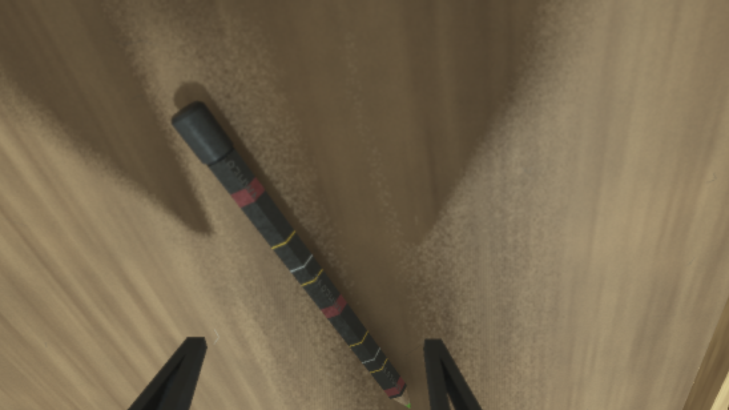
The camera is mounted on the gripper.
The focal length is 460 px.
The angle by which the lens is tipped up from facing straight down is 33°.
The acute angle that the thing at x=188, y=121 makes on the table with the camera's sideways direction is 64°.
